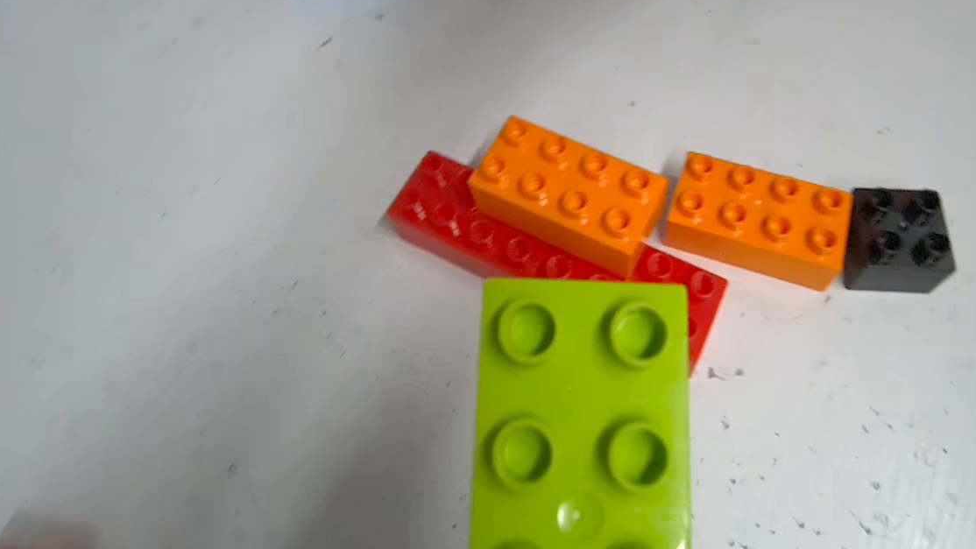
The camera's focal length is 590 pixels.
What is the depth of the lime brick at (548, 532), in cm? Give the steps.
Actual size ≈ 3.1 cm
Edge pixels: (470, 532), (691, 532)
Apparent size = 691 - 470 = 221 px
Distance = focal length * actual size / apparent size = 590 * 3.1 / 221 = 8.3 cm
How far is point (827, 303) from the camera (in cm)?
22.4
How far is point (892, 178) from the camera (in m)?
0.25
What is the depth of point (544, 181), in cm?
20.6
